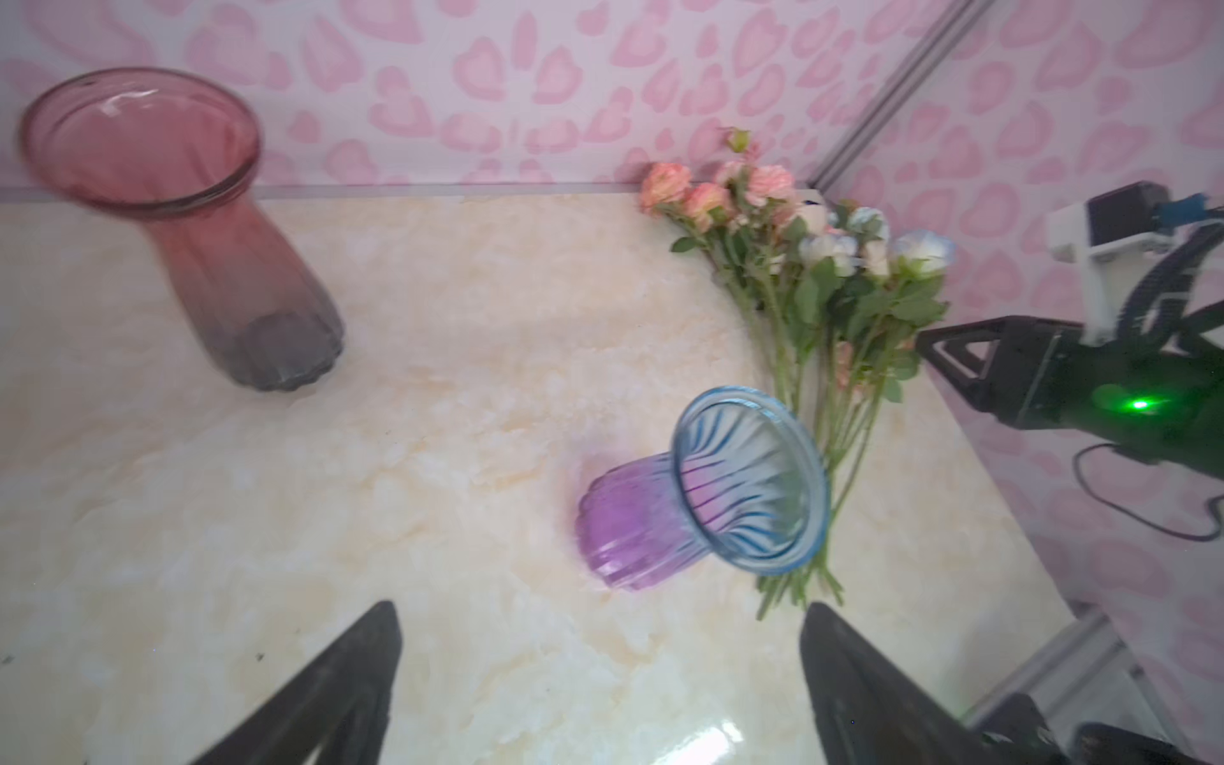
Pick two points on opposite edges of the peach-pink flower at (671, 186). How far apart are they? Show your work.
Physical size ≈ 6.4 cm
Opposite edges: (641, 186), (688, 186)
Size in pixels = 688 - 641 = 47 px
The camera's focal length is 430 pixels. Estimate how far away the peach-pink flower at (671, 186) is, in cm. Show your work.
Depth = focal length · physical size / size in pixels = 430 · 6.4 / 47 = 58.6 cm
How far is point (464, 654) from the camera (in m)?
0.35
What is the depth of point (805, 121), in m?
0.69
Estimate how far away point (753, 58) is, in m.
0.56
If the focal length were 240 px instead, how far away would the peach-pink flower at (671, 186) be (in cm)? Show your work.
Depth = focal length · physical size / size in pixels = 240 · 6.4 / 47 = 32.7 cm
